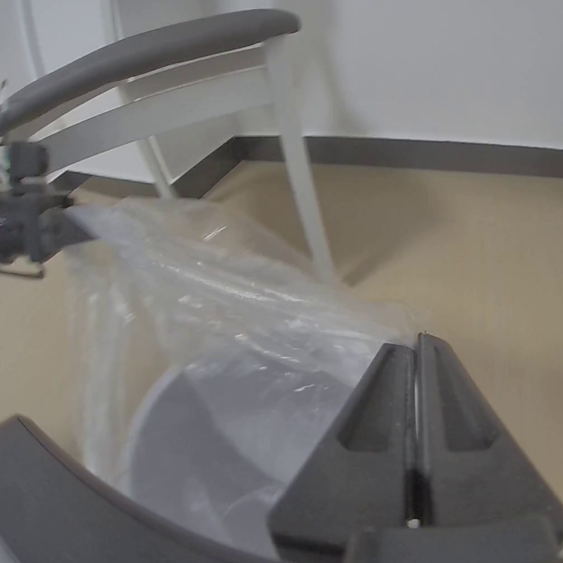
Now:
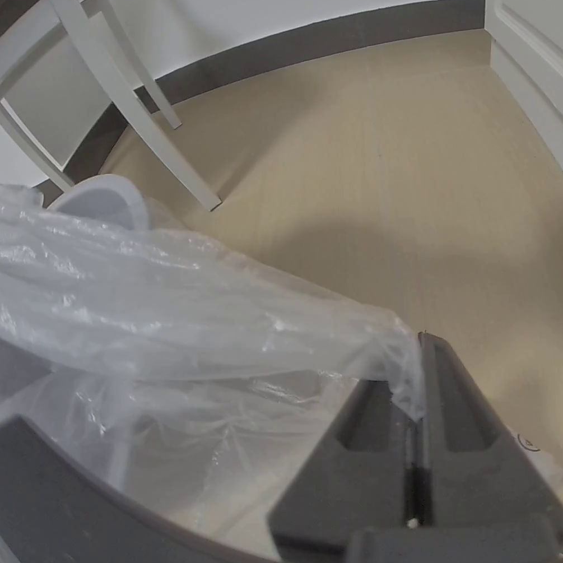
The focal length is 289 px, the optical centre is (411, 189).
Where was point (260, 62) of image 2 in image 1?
[390, 157]
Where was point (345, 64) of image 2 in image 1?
[468, 186]
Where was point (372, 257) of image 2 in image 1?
[485, 393]
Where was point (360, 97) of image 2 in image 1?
[483, 230]
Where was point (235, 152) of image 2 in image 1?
[359, 244]
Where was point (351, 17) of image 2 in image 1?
[484, 145]
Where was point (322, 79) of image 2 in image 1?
[447, 196]
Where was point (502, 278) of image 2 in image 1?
out of view
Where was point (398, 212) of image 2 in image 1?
[511, 358]
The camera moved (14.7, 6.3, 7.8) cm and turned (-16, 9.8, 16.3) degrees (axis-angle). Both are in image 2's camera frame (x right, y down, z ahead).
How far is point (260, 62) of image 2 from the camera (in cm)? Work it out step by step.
Same point in image 1: (390, 157)
Lens distortion: too large to triangulate
Depth ≈ 67.1 cm
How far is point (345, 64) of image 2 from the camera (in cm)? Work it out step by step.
Same point in image 1: (468, 186)
Lens distortion: too large to triangulate
Depth ≈ 65.9 cm
